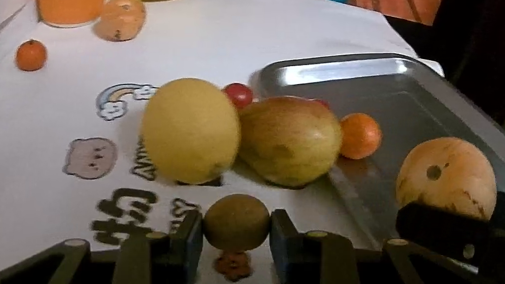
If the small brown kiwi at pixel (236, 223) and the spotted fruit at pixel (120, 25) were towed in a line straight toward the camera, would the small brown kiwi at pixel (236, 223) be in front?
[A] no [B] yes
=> B
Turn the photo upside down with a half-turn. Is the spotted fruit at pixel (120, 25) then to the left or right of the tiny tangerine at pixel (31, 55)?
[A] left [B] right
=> A
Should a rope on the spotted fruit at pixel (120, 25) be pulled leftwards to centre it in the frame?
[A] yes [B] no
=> B
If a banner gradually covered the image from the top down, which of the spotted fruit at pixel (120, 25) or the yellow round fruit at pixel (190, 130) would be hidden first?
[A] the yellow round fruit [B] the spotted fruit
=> B
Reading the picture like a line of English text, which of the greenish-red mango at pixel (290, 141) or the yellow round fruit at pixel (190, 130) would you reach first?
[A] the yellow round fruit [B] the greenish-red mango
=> A
